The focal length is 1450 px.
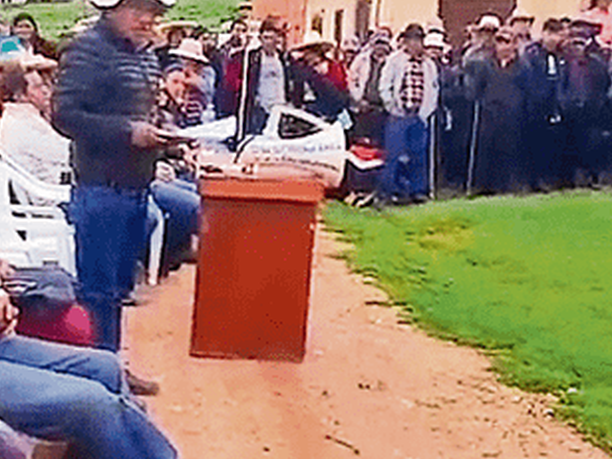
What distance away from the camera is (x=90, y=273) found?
580cm

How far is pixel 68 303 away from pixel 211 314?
68.1 inches

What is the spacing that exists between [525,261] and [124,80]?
14.2 ft

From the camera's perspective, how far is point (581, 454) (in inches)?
226

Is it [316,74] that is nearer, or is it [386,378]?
[386,378]

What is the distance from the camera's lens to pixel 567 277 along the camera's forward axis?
8883 mm

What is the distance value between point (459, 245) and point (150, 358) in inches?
152

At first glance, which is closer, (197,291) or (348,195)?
(197,291)

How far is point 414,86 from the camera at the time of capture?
1215cm

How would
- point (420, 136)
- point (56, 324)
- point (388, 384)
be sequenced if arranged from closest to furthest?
1. point (56, 324)
2. point (388, 384)
3. point (420, 136)

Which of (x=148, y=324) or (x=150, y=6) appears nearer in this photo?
(x=150, y=6)

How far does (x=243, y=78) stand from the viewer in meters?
12.9

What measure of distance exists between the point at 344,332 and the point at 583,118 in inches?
240

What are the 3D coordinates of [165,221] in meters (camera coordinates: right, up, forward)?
(-0.84, 0.05, 8.64)

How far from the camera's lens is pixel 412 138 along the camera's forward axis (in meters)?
12.3

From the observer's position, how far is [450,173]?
13.3 m

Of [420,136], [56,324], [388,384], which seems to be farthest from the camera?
[420,136]

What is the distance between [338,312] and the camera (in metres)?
7.94

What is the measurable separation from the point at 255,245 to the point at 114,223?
95cm

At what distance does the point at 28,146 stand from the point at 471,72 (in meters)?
5.37

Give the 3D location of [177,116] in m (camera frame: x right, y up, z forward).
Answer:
(-0.94, 0.83, 10.64)

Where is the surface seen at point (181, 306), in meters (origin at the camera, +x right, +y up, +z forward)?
(-0.68, -0.42, 7.88)

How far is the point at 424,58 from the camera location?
1213cm
